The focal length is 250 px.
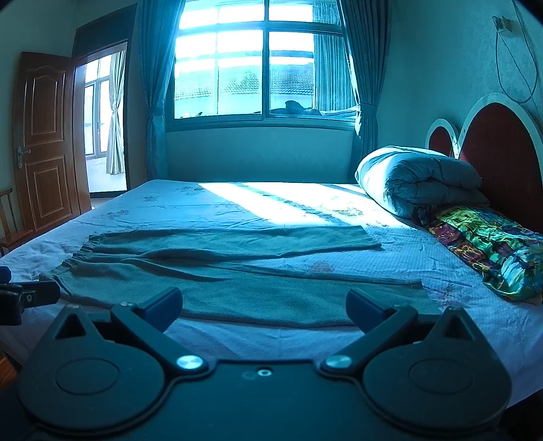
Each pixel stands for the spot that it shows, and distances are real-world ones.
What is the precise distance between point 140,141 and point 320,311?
6.919 ft

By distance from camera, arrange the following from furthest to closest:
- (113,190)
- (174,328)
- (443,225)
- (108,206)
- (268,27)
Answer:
(113,190)
(268,27)
(108,206)
(443,225)
(174,328)

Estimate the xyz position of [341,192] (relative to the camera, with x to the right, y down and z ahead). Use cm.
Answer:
(41.9, -21.9, 134.0)

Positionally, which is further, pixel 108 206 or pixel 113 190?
pixel 113 190

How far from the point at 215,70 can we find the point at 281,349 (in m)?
2.283

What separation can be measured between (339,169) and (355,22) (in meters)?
1.330

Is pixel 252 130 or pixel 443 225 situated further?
pixel 252 130

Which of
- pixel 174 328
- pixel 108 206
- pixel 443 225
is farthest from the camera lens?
pixel 108 206

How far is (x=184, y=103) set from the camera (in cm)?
200.3

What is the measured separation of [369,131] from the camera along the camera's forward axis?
1787mm

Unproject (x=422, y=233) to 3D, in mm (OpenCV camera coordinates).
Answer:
(552, 6, 775)

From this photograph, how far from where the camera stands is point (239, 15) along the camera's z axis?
1.642 meters

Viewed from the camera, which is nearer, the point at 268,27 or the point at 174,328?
the point at 174,328

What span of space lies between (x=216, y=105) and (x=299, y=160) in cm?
89.1

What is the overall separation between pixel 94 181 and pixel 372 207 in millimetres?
4181

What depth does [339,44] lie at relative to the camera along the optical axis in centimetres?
178.3

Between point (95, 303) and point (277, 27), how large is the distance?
2.303 m

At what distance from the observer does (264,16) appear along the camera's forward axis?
5.364 feet

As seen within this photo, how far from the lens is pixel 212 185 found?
1524 mm

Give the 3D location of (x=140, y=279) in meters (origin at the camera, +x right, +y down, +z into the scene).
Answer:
(-0.270, 0.102, 0.494)

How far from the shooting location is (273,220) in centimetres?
87.5

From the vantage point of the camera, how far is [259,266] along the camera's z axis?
562 mm

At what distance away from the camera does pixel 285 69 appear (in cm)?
198.4
